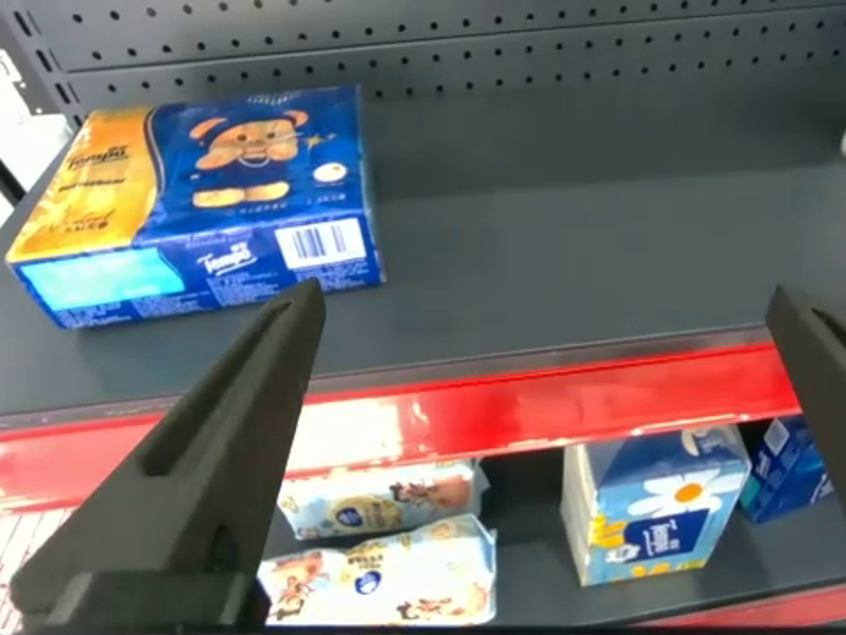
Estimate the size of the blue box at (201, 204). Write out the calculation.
True size ~ 16.0 cm
Edge pixels: (23, 228), (367, 182)
Size in pixels = sqrt((367 - 23)**2 + (228 - 182)**2) = 347 px
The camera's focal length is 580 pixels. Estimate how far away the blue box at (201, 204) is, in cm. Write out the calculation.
Distance = focal length * true size / size in pixels = 580 * 16.0 / 347 = 26.7 cm
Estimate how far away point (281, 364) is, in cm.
10.4
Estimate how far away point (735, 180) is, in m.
0.373
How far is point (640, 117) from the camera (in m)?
0.435
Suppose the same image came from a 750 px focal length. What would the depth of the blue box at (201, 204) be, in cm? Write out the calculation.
Distance = focal length * true size / size in pixels = 750 * 16.0 / 347 = 34.6 cm
